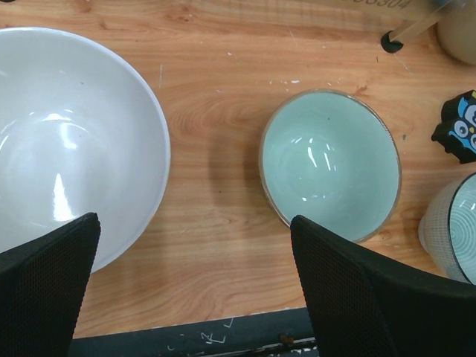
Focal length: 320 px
If one arm comes in from the left edge of the photo and another from the right, which arm is farther from the plain bowl at [25, 134], right or left? -> Right
If this image were split down the middle into two tiles, which tile would hold the part of the plain bowl at [25, 134], right or left? -> Left
